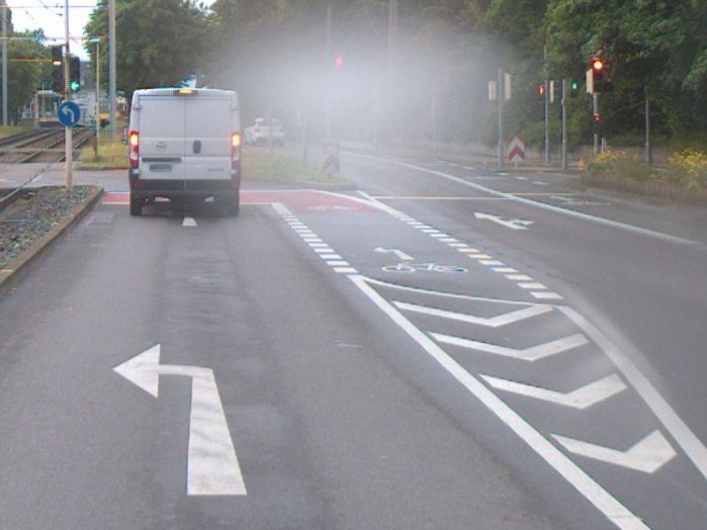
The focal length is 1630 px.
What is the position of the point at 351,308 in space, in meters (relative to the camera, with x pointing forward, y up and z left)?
(14.48, -0.36, 0.03)

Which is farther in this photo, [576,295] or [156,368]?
[576,295]

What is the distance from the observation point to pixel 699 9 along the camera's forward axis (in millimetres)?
37746

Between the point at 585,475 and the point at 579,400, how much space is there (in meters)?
2.21

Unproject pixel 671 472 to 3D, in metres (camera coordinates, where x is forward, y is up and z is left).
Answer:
(7.71, -0.90, -1.45)

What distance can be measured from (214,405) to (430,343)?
2.99 m

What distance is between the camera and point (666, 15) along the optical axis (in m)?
37.7

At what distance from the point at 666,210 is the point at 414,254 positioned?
12.0 meters

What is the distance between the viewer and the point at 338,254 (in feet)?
68.4

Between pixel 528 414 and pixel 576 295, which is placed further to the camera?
pixel 576 295

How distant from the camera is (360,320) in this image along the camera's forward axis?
45.9 feet

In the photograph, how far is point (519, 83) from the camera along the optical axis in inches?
2610

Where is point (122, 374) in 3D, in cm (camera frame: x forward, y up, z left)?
(1035, -66, 146)

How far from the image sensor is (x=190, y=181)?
1137 inches

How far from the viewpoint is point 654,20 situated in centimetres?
3780

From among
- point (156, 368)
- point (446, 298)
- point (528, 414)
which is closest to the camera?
point (528, 414)

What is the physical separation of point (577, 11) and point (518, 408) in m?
31.0

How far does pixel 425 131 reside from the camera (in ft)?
263

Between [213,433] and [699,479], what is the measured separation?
8.15ft

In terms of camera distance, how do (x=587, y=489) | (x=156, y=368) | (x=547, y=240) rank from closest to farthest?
(x=587, y=489)
(x=156, y=368)
(x=547, y=240)

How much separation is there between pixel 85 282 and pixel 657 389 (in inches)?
310

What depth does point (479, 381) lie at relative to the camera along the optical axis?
10.4m

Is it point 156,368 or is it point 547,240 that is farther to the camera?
point 547,240
